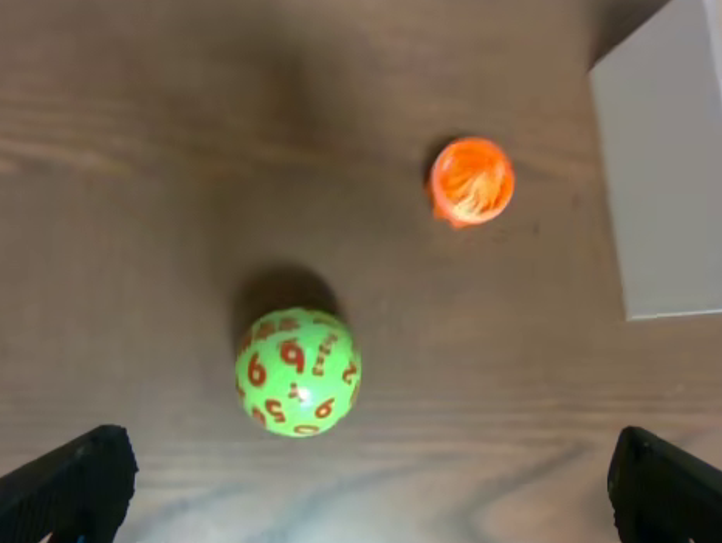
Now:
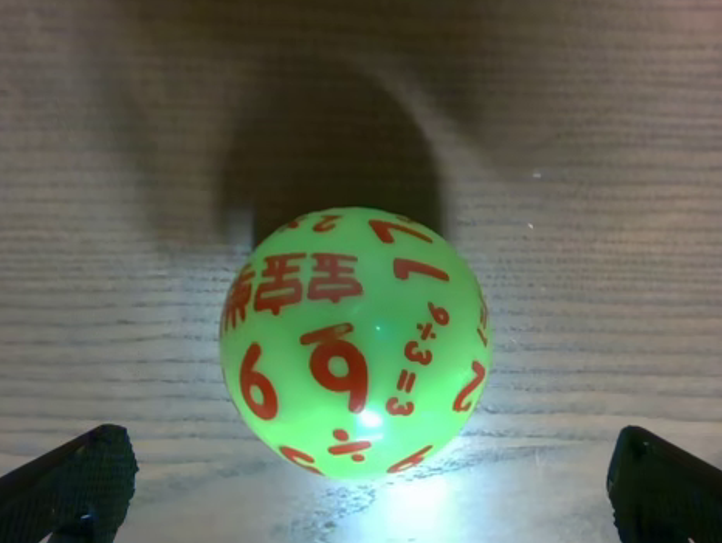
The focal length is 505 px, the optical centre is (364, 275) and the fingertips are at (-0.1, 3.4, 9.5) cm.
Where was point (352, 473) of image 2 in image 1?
[299, 413]
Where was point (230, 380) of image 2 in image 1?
[240, 375]
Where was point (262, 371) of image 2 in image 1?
[259, 362]
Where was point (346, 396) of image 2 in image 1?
[295, 366]
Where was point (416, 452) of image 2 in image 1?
[327, 400]
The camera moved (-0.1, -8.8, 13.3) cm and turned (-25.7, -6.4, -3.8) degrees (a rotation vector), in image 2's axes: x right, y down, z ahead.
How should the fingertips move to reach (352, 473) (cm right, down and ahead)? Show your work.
Match in image 1: (299, 413)
Lens distortion: small
With the camera's turn undone = (299, 413) rotated by (25.7, 6.4, 3.8) degrees = (356, 179)
Shift in y = 179 - 473 = -294 px
Pixels from centre = 179 - 275 = -96 px
Depth = (focal length · move down - pixels from centre · move ahead) / shift = (505 · (-8.8) - (-96) · 13.3) / (-294) = (-4444 - (-1276.8)) / (-294) = -3167.2 / (-294) = 10.8 cm
Right of the camera = (x - centre x) · depth / focal length = (352 - 364) · 10.8 / 505 = -0.3 cm
Down from the camera = (y - centre y) · depth / focal length = (473 - 275) · 10.8 / 505 = 4.2 cm
From the fingertips = (right, down, depth) - fingertips = (-0.3, 4.2, 10.8) - (-0.1, 3.4, 9.5) = (-0.2, 0.8, 1.3) cm
Would the fingertips close on that exact spot? maybe
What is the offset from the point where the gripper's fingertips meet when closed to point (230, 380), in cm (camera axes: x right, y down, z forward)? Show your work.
Match in image 1: (240, 375)
Lens distortion: small
With the camera's turn undone = (240, 375) rotated by (25.7, 6.4, 3.8) degrees = (299, 138)
Shift in y = 138 - 380 = -242 px
Pixels from centre = 138 - 275 = -137 px
Depth = (focal length · move down - pixels from centre · move ahead) / shift = (505 · (-8.8) - (-137) · 13.3) / (-242) = (-4444 - (-1822.1)) / (-242) = -2621.9 / (-242) = 10.8 cm
Right of the camera = (x - centre x) · depth / focal length = (230 - 364) · 10.8 / 505 = -2.9 cm
Down from the camera = (y - centre y) · depth / focal length = (380 - 275) · 10.8 / 505 = 2.2 cm
From the fingertips = (right, down, depth) - fingertips = (-2.9, 2.2, 10.8) - (-0.1, 3.4, 9.5) = (-2.8, -1.2, 1.3) cm
Would the fingertips close on that exact spot? no
